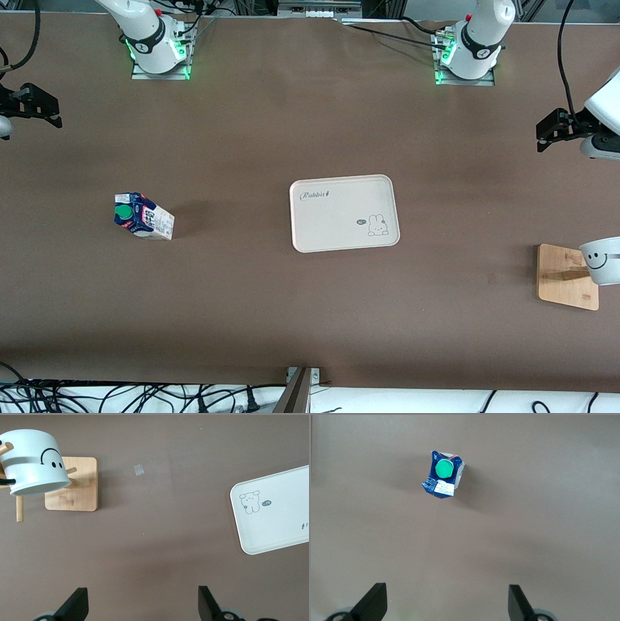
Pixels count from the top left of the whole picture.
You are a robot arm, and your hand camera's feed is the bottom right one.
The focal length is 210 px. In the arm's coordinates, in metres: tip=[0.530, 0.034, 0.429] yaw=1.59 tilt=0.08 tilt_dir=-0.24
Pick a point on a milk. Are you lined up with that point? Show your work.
Milk: at (443, 475)
Where the gripper would land: (461, 505)
Offset right in the image ≈ -0.025 m
Offset up in the image ≈ 0.088 m
Image right, in the arm's axes = (cos(yaw), sin(yaw)) = (cos(1.59), sin(1.59)) = (-0.019, 1.000)
Image up, in the arm's axes = (-sin(yaw), cos(yaw)) = (-1.000, -0.019)
Move = offset right · image right + offset up · image up = -0.025 · (-0.019, 1.000) + 0.088 · (-1.000, -0.019) = (-0.088, -0.027) m
Target = tip + move = (0.530, 0.034) + (-0.088, -0.027) = (0.442, 0.007) m
Length of the move = √((-0.088)² + (-0.027)²) = 0.092 m
Lined up (within 0.02 m)? 0.092 ≥ 0.02, so no
